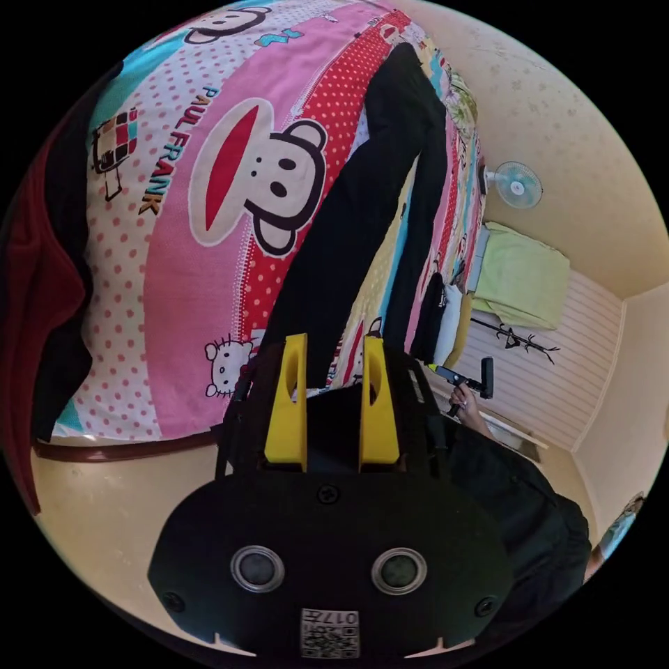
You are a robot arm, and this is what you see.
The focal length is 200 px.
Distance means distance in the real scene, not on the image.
The spot at (249, 216) to the spot at (322, 308), how far? Roughly is fine.

15cm

The spot at (479, 356) and the spot at (287, 266): which is further from the camera?

The spot at (479, 356)

Looking at this photo, what's the depth of the spot at (226, 294)? Roughly is fine.

17cm

How far is the spot at (322, 308) from me, looking through this camera? Roughly is fine.

26cm

how much deeper in the frame is the spot at (290, 207) than the spot at (173, 271)
Roughly is fine.

5cm

What's the camera depth reading for the spot at (249, 216)? Roughly is fine.

16cm

I need the actual distance from the spot at (290, 207) to the spot at (479, 356), not the on-screen one. Roughly is fine.

238cm

